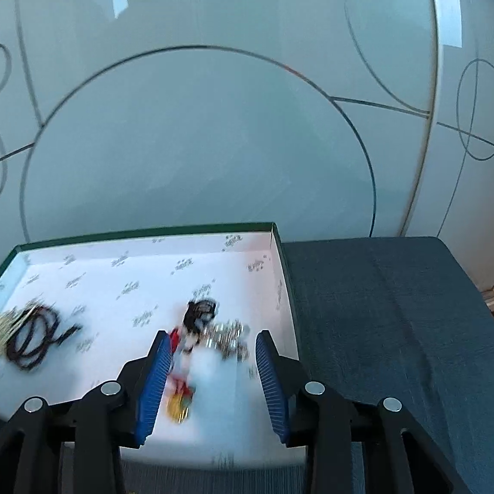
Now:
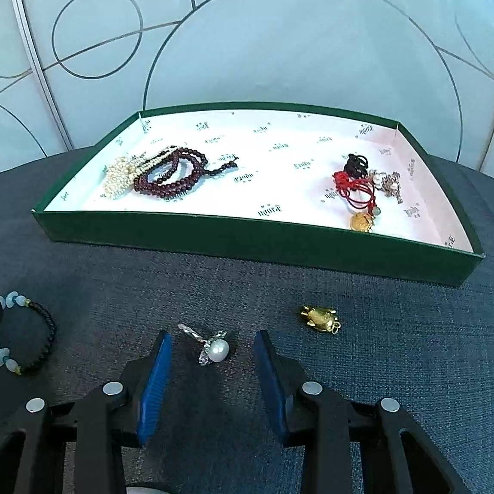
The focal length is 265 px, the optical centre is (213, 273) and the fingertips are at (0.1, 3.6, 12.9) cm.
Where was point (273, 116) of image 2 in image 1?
[128, 245]
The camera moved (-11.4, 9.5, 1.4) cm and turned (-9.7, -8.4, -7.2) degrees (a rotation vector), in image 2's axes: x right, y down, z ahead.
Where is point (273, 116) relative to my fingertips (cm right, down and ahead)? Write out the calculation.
Match in image 1: (128, 245)
Lens distortion: too large to triangulate
Estimated depth ≈ 26.3 cm
Right of the camera ≈ 6.9 cm
Down from the camera ≈ -18.2 cm
From the fingertips = (right, down, depth) - fingertips = (6.9, -18.2, 26.3) - (0.1, 3.6, 12.9) = (6.8, -21.8, 13.4) cm
If I closed now, would that point be between the fingertips? no
